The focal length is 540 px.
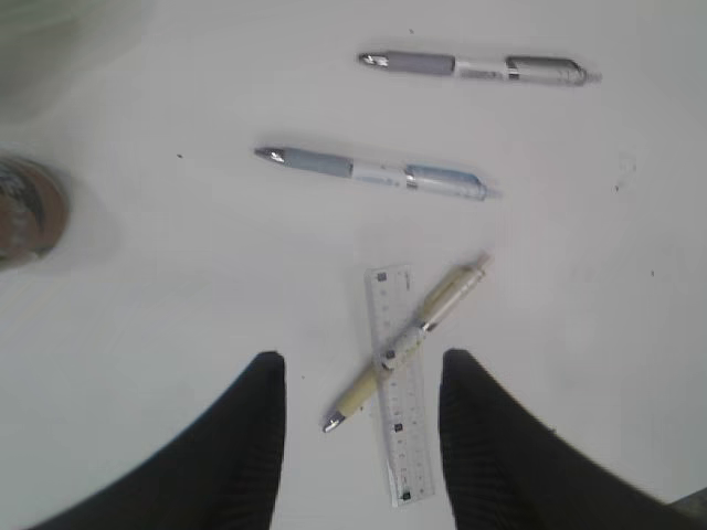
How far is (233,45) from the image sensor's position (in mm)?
301

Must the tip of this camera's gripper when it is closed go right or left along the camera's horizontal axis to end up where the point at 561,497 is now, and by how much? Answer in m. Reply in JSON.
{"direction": "right", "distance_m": 0.023}

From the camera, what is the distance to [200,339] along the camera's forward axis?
1.041 feet

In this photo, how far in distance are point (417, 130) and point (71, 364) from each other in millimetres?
239

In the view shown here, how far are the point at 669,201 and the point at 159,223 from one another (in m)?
0.319

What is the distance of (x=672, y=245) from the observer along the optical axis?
0.360 meters

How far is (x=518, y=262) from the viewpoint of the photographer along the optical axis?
1.129 feet

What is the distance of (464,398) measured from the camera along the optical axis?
0.098 m

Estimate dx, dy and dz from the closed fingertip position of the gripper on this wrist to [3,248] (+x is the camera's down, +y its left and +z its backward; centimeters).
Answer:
(-3.1, 15.9, -12.5)

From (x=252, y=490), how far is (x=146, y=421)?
260 millimetres

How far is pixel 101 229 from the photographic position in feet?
0.989

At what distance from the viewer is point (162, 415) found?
0.319 metres

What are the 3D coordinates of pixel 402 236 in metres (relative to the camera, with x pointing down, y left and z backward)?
(-0.006, -0.030, -0.330)

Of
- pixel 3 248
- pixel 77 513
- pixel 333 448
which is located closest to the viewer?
pixel 77 513

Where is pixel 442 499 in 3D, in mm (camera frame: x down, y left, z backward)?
(164, -58, -355)

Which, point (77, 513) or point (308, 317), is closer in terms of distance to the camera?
point (77, 513)

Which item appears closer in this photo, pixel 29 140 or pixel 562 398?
pixel 29 140

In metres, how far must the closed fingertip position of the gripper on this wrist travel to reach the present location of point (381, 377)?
0.215

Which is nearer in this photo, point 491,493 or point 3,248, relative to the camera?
point 491,493

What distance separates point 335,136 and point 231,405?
24.1 centimetres

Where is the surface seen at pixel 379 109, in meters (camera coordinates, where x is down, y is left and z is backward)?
(-0.080, -0.015, -0.318)

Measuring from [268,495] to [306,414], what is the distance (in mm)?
239

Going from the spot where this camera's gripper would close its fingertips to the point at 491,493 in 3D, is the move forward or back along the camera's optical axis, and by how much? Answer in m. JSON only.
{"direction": "back", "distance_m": 0.037}

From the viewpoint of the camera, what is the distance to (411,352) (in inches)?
12.98

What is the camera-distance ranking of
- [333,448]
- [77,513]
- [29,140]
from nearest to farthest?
[77,513] < [29,140] < [333,448]

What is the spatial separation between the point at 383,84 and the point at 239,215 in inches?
4.47

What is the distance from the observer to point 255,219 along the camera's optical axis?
31.4 centimetres
